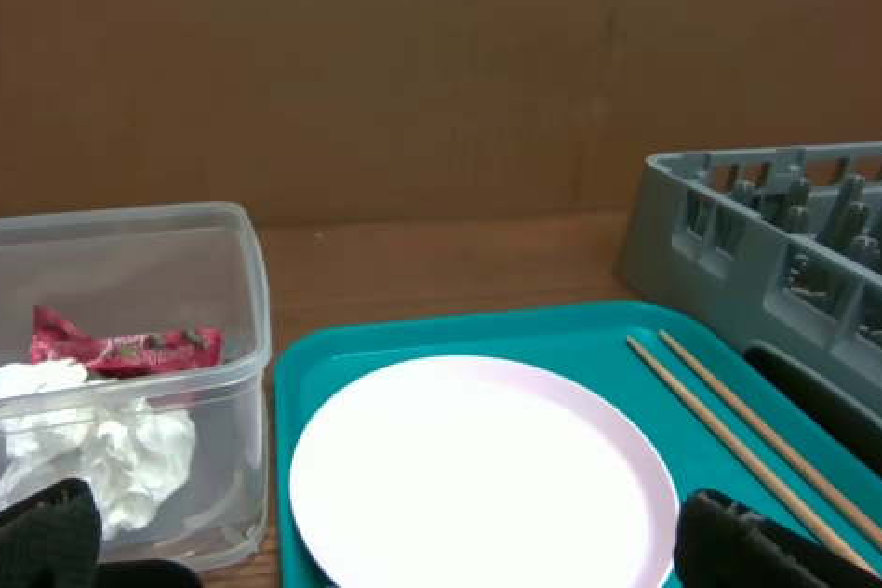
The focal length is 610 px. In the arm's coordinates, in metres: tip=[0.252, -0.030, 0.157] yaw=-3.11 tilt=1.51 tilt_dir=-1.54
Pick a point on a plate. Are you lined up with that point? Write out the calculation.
Plate: pixel (486, 499)
Where the gripper would land if lowered vertically: below the picture
Gap right in the picture ~ 0.054 m
Gap up in the picture ~ 0.147 m
Picture right, in the arm's axes = (cos(yaw), sin(yaw)) = (cos(-3.11), sin(-3.11)) = (-1.000, -0.032)
Picture up, in the arm's axes = (-sin(yaw), cos(yaw)) = (0.032, -1.000)
Move = gap right * picture right + gap up * picture up = 0.054 * (-1.000, -0.032) + 0.147 * (0.032, -1.000) = (-0.049, -0.149) m
New position = tip + move = (0.252, -0.030) + (-0.049, -0.149) = (0.203, -0.179) m
Distance to move = sqrt((-0.049)**2 + (-0.149)**2) = 0.157 m
Lined up (within 0.02 m)? 0.157 >= 0.02, so no
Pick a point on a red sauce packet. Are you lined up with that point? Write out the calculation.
Red sauce packet: pixel (125, 356)
Where the gripper would land if lowered vertically: below the picture
Gap right in the picture ~ -0.146 m
Gap up in the picture ~ 0.215 m
Picture right, in the arm's axes = (cos(yaw), sin(yaw)) = (cos(-3.11), sin(-3.11)) = (-1.000, -0.032)
Picture up, in the arm's axes = (-sin(yaw), cos(yaw)) = (0.032, -1.000)
Move = gap right * picture right + gap up * picture up = -0.146 * (-1.000, -0.032) + 0.215 * (0.032, -1.000) = (0.153, -0.210) m
New position = tip + move = (0.252, -0.030) + (0.153, -0.210) = (0.405, -0.240) m
Distance to move = sqrt(0.153**2 + (-0.210)**2) = 0.260 m
Lined up (within 0.02 m)? 0.260 >= 0.02, so no
